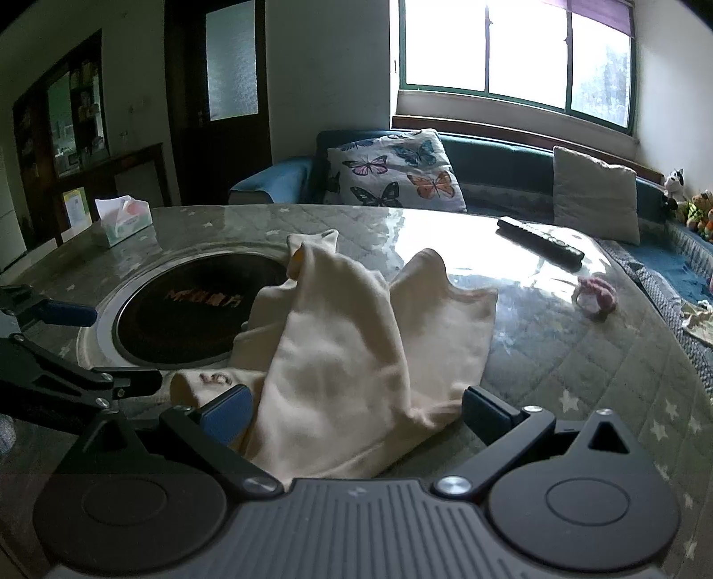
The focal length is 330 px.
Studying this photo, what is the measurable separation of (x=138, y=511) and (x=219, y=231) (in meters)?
0.554

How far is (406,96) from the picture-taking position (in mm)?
2112

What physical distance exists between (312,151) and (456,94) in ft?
3.936

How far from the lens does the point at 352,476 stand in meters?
0.178

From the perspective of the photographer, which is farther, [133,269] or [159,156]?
[159,156]

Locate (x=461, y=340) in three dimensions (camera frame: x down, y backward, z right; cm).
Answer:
(2.8, -28.3, 9.3)

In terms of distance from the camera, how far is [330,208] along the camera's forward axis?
609 millimetres

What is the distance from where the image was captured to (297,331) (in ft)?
0.790

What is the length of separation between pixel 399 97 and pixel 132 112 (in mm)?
2144

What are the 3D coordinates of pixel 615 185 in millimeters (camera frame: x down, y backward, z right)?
(-690, -1342, 1454)

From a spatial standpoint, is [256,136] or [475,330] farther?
[256,136]

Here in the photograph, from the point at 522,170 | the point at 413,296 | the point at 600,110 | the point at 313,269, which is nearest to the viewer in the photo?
the point at 313,269

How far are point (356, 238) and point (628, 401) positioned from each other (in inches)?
16.20

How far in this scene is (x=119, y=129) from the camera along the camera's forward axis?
1.955m

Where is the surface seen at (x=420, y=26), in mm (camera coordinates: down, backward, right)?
(-2179, -1835, 495)

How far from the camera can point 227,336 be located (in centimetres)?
31.0

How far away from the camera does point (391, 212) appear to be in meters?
0.585

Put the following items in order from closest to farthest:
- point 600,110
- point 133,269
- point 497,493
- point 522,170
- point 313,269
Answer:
point 497,493 → point 313,269 → point 133,269 → point 522,170 → point 600,110

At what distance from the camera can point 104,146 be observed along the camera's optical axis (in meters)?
2.043

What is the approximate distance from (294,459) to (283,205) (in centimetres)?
55.8

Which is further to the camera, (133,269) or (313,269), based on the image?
(133,269)

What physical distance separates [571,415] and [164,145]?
2.794m

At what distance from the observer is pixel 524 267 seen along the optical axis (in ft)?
1.361
